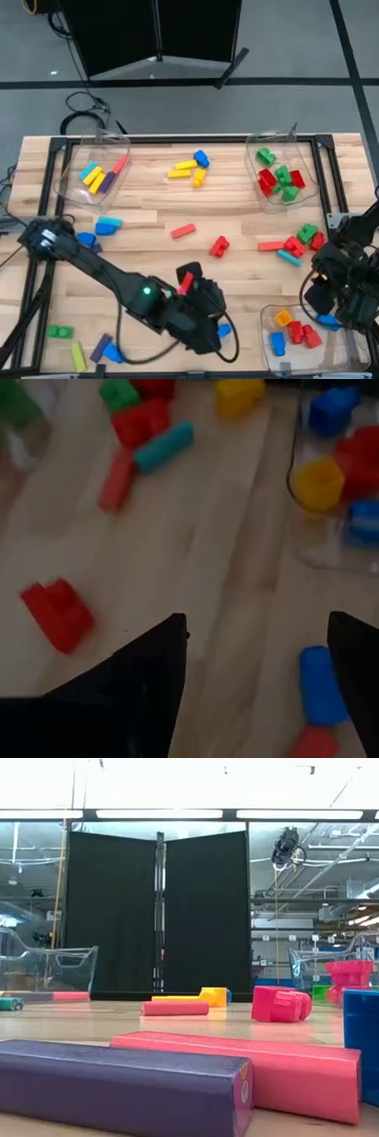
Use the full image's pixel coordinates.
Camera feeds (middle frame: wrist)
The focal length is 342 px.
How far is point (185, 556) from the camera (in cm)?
34.5
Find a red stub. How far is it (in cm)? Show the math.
Pixel: (58, 613)
Endpoints: (41, 584), (80, 643)
Size in the image = sqrt((80 - 41)^2 + (643 - 584)^2) = 71 px
Actual size ≈ 6.5 cm
Distance = focal length * actual size / size in the image = 342 * 6.5 / 71 = 31.3 cm
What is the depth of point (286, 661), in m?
0.299
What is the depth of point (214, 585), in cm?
33.1
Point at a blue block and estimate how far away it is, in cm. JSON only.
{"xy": [319, 684], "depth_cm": 26.0}
